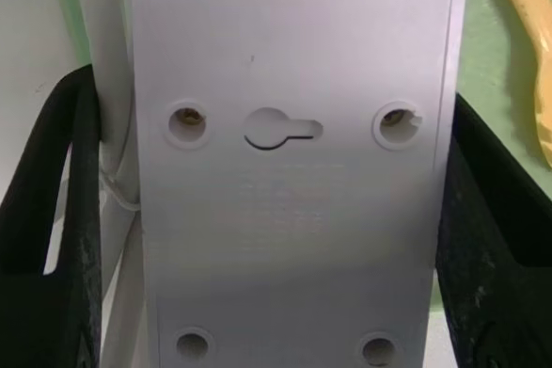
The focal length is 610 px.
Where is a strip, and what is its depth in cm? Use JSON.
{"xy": [290, 1], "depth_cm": 9.8}
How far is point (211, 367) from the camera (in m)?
0.12
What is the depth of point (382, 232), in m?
0.11
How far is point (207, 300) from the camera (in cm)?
11.1
